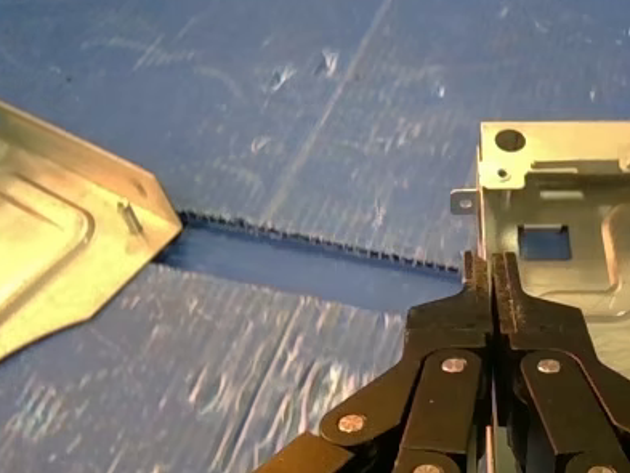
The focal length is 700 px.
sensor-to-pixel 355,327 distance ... 198 millimeters
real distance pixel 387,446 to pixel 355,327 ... 99 millimeters
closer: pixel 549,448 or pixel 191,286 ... pixel 549,448
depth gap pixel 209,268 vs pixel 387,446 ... 121 millimeters
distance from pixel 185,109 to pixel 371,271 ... 103 millimeters
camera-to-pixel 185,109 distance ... 269 millimeters
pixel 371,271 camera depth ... 211 millimeters
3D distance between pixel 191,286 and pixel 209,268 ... 8 millimeters
